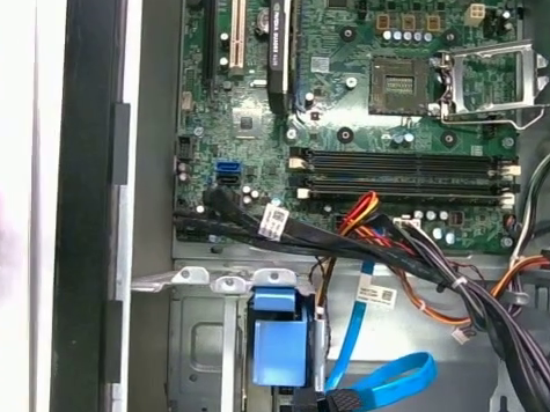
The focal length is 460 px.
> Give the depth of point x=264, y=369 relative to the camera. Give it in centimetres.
18.3 centimetres
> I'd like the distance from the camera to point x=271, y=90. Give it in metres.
0.269 metres
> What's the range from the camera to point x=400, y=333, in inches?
13.1 inches
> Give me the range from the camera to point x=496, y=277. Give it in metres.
0.323 metres
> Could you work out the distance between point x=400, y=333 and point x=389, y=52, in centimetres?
20.6 centimetres
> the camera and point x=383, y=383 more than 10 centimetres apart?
Yes
